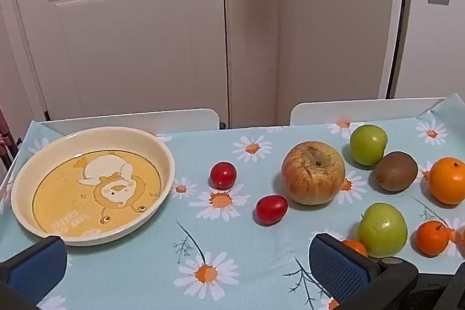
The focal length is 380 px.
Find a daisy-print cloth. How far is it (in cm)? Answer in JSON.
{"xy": [201, 275], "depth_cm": 36.8}
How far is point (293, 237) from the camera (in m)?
0.395
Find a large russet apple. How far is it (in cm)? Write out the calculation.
Pixel: (312, 173)
Opposite edges: (313, 141), (313, 205)
Span in pixels = 205 - 141 = 64 px
Physical span: about 7.2 cm
Distance from the camera = focal length * physical span / span in pixels = 380 * 7.2 / 64 = 42.8 cm
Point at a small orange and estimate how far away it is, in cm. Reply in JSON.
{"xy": [448, 180], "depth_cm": 38.2}
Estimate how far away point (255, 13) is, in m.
1.319
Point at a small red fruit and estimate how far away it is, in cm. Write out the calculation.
Pixel: (269, 210)
Opposite edges: (255, 213), (287, 206)
Span in pixels = sqrt((287 - 255)^2 + (213 - 206)^2) = 33 px
Physical span: about 3.6 cm
Distance from the camera = focal length * physical span / span in pixels = 380 * 3.6 / 33 = 41.5 cm
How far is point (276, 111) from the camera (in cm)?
157.3
